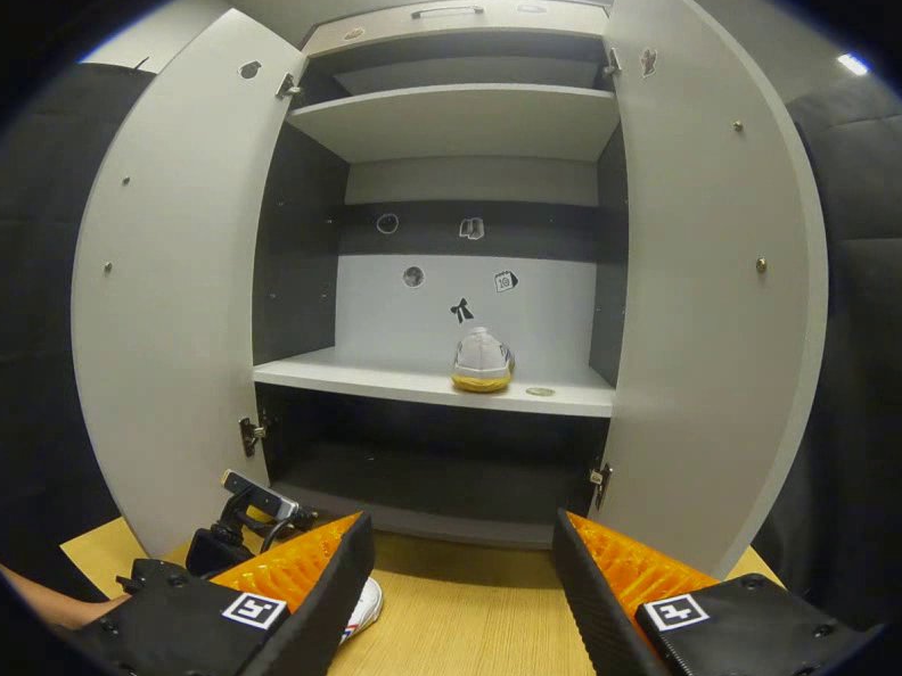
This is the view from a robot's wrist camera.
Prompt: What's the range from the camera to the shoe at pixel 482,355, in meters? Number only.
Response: 0.400

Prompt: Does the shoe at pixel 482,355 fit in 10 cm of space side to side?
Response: yes

